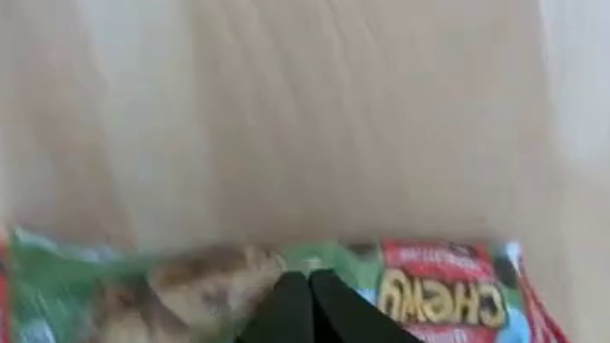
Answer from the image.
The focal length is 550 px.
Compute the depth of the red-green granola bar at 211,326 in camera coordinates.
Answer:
Around 0.113 m.
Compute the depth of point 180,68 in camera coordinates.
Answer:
Around 0.121 m.
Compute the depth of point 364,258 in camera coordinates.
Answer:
Around 0.127 m.
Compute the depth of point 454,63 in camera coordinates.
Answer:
Around 0.142 m.
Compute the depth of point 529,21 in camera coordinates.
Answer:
Around 0.149 m.
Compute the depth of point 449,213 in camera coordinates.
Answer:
Around 0.143 m.
